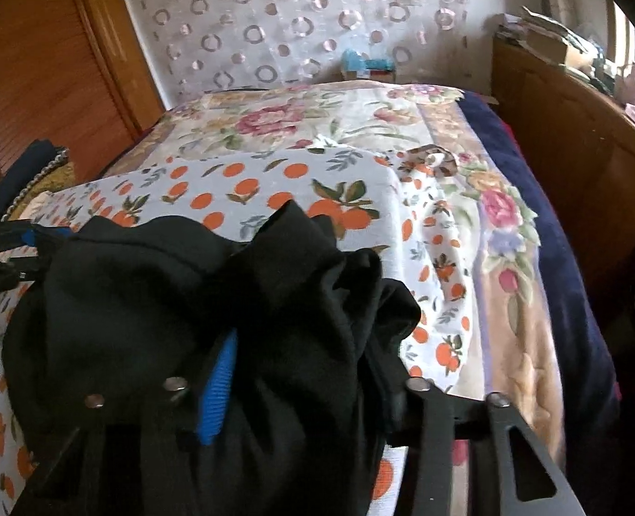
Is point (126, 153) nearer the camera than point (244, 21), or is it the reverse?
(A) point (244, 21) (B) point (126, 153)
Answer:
B
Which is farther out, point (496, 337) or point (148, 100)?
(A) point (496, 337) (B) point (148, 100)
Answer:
B
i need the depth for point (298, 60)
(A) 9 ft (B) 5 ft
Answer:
B
